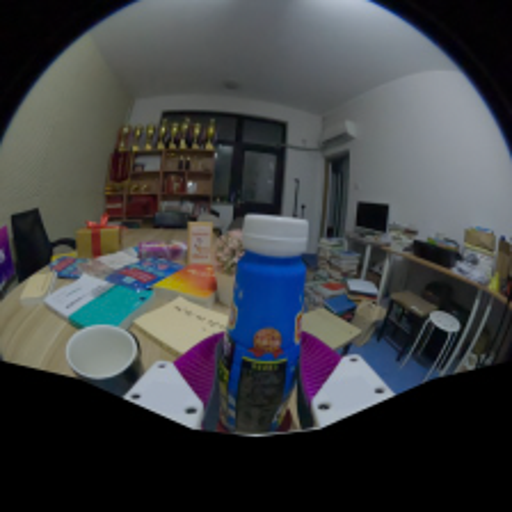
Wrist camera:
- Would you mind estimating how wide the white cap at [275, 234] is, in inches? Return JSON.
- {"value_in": 0.7}
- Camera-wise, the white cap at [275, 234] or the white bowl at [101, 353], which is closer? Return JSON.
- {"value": "white cap"}
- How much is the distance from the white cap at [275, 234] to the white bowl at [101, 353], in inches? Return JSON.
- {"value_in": 7.7}
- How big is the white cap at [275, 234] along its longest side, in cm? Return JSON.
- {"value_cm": 3.2}
